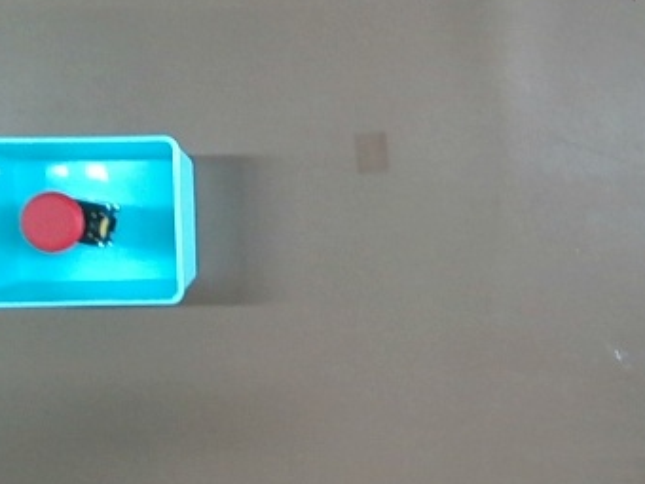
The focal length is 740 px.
The camera sees the red button at (52,219) at a depth of 459 millimeters.
The red button at (52,219) is approximately 39 millimeters in width.
